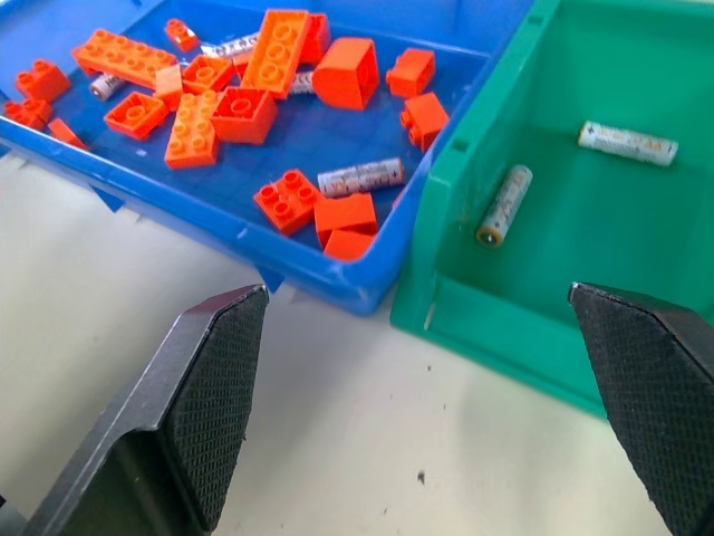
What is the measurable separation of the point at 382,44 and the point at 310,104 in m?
0.08

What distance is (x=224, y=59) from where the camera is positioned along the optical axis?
32.6 centimetres

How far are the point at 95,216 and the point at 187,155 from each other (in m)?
0.07

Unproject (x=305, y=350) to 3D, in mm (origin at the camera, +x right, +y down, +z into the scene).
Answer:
(-23, 42, 225)

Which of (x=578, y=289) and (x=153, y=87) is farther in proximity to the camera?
(x=153, y=87)

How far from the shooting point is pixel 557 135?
0.28 m

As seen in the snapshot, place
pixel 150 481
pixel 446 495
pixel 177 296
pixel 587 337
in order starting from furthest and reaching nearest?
pixel 177 296
pixel 446 495
pixel 587 337
pixel 150 481

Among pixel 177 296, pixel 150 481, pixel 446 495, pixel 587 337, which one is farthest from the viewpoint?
pixel 177 296

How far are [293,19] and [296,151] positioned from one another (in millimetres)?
102

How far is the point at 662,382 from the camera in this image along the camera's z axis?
7.1 cm

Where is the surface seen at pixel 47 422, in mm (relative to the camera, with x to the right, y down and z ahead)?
(-159, 81, 228)

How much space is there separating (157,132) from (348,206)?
172 millimetres

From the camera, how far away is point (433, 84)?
305 millimetres

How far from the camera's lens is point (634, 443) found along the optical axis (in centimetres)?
7.8

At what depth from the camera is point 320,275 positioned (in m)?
0.18

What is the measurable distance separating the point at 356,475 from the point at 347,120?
0.22 m

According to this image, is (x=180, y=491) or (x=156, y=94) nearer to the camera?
(x=180, y=491)

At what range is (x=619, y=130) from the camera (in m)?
0.26

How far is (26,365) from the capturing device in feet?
0.81

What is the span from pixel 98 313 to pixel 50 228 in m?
0.08

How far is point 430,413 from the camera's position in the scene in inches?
8.01

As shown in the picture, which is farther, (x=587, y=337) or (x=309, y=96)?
(x=309, y=96)

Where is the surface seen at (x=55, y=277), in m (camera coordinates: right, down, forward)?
(-0.187, 0.006, 0.277)
